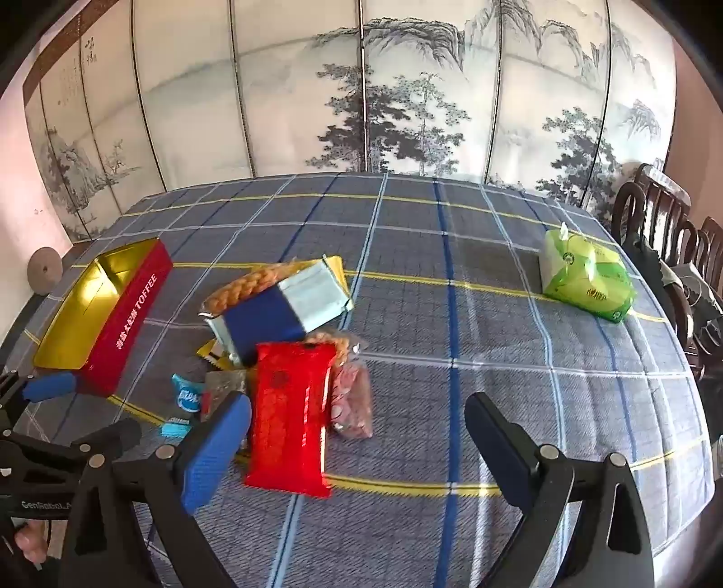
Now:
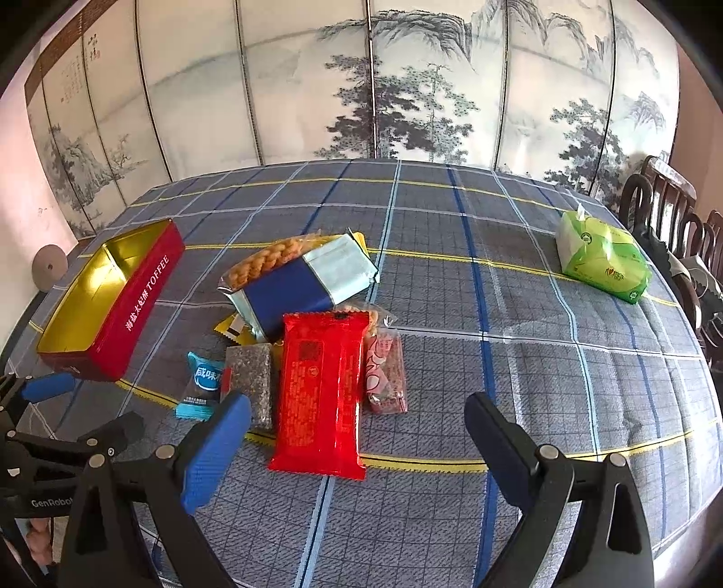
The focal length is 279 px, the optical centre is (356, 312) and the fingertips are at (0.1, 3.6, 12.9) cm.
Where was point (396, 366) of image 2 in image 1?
[360, 396]
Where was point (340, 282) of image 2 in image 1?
[311, 311]
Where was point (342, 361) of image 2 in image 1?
[309, 390]
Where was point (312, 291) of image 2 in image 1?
[284, 320]
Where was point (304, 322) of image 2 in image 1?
[276, 352]
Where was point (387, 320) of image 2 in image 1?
[357, 347]
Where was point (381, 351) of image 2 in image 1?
[346, 382]
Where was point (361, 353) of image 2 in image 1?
[327, 382]
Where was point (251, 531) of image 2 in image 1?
[229, 539]
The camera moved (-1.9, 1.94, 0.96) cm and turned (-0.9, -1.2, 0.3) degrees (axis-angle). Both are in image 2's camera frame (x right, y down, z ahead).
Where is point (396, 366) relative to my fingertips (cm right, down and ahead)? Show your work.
Same point in image 1: (360, 396)
Lens distortion: small
Corrected for the turn = (360, 396) rotated by (0.9, 1.2, -0.3) degrees = (366, 391)
Shift in x = 366 - 396 = -30 px
Pixels from centre = 366 - 356 = 10 px
Depth = (focal length * move right - pixels from centre * move ahead) / shift = (279 * (-1.9) - 10 * 0.96) / (-30) = (-530.1 - 9.6) / (-30) = -539.7 / (-30) = 18.0 cm
Right of the camera = (x - centre x) * depth / focal length = (396 - 356) * 18.0 / 279 = 2.6 cm
Down from the camera = (y - centre y) * depth / focal length = (366 - 312) * 18.0 / 279 = 3.5 cm
Offset = (right, down, depth) - fingertips = (2.6, 3.5, 18.0) - (0.1, 3.6, 12.9) = (2.5, -0.1, 5.1) cm
Is that point where the fingertips would close? no
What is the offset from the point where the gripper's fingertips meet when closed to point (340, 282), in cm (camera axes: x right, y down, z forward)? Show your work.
Same point in image 1: (311, 311)
Lens distortion: small
Corrected for the turn = (311, 311) rotated by (0.9, 1.2, -0.3) degrees = (317, 307)
Shift in y = 307 - 282 = 25 px
Pixels from centre = 307 - 312 = -5 px
Depth = (focal length * move down - pixels from centre * move ahead) / shift = (279 * 1.94 - (-5) * 0.96) / 25 = (541.26 - (-4.8)) / 25 = 546.06 / 25 = 21.8 cm
Right of the camera = (x - centre x) * depth / focal length = (340 - 356) * 21.8 / 279 = -1.3 cm
Down from the camera = (y - centre y) * depth / focal length = (282 - 312) * 21.8 / 279 = -2.3 cm
Offset = (right, down, depth) - fingertips = (-1.3, -2.3, 21.8) - (0.1, 3.6, 12.9) = (-1.4, -5.9, 8.9) cm
Is that point where the fingertips would close? no
